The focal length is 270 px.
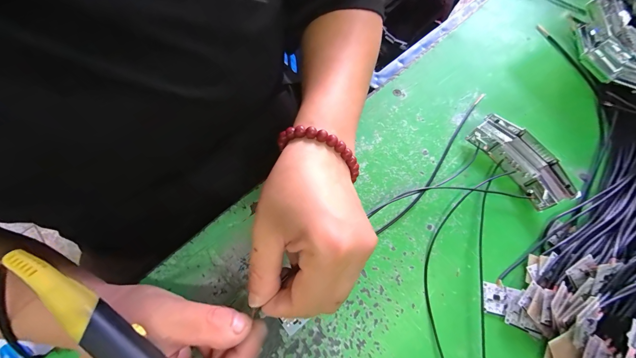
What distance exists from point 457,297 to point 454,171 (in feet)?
0.390

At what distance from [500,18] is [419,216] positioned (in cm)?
29.8

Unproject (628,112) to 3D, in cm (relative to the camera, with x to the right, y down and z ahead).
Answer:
(32.3, -6.9, 27.9)

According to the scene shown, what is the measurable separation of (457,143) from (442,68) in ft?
0.334

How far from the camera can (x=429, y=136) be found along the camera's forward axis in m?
0.285

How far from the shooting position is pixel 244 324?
0.159 metres

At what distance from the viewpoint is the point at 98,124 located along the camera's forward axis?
0.261m

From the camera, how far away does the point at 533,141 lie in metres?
0.254

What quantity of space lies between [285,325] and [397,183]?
0.164 m

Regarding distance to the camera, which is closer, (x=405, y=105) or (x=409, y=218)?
(x=409, y=218)

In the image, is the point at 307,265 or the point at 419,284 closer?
the point at 307,265

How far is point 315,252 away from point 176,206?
220 millimetres

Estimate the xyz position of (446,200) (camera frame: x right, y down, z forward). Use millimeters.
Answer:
(124, 21, 258)

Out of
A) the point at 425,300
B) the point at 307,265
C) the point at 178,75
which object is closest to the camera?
the point at 307,265

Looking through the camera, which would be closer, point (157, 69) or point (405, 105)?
point (157, 69)

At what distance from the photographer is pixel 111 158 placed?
265mm

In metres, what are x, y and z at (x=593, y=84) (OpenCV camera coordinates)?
(0.312, -0.107, 0.304)

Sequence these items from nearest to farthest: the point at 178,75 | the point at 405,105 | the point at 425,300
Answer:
1. the point at 178,75
2. the point at 425,300
3. the point at 405,105

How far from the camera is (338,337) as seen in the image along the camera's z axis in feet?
0.720

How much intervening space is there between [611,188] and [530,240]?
9.6 centimetres

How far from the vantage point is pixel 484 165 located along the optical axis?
0.272 meters

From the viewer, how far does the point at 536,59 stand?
1.072 feet

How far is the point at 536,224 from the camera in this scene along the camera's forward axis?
0.250 m
